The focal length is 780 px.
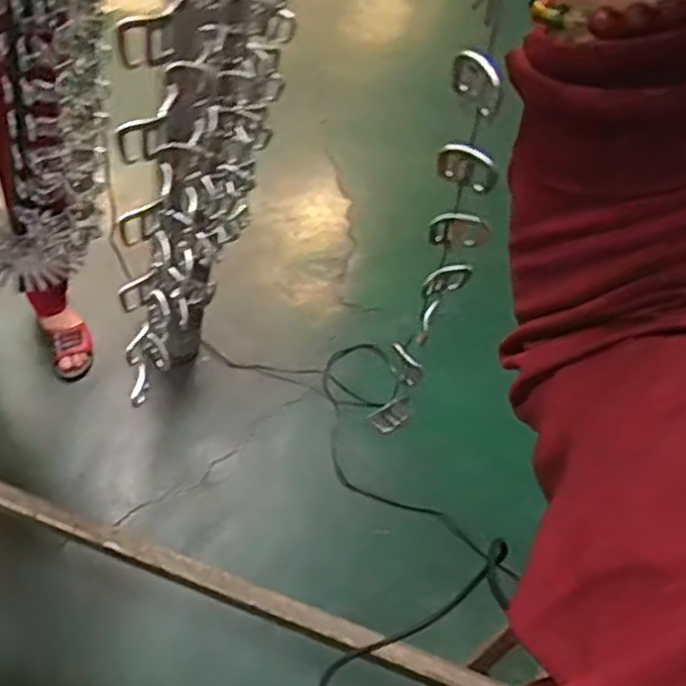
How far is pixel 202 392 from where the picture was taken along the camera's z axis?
164.1 cm

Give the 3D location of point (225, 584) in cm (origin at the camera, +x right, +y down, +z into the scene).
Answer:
(-16.2, 32.4, 103.4)

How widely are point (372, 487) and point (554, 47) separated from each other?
138.3 cm

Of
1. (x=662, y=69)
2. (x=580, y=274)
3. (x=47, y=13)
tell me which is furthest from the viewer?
(x=47, y=13)

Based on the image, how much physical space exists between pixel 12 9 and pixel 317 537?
1115mm

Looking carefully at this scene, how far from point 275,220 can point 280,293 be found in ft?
0.92

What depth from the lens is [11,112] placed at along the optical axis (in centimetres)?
93.7

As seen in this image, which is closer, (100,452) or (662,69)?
(662,69)

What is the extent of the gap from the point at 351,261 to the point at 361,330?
28.9cm

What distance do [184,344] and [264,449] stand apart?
0.29m

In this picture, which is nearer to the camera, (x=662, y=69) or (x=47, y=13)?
(x=662, y=69)

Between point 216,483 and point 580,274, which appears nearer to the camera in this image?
point 580,274

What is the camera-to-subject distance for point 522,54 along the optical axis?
12.79 inches

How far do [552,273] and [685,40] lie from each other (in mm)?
113

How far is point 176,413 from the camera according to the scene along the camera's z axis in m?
1.59

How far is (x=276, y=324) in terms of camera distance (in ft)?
5.89

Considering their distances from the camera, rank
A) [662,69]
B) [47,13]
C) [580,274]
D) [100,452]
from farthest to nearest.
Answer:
[100,452] → [47,13] → [580,274] → [662,69]

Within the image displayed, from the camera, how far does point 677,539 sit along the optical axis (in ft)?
0.79

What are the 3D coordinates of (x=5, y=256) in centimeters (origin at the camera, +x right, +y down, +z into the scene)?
(-53.1, -13.6, 114.7)

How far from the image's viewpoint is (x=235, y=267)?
1992 millimetres

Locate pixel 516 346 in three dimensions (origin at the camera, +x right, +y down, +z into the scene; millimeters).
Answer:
(78, 2, 392)

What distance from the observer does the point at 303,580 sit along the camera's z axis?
5.100 ft

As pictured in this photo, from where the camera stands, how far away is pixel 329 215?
2131 mm
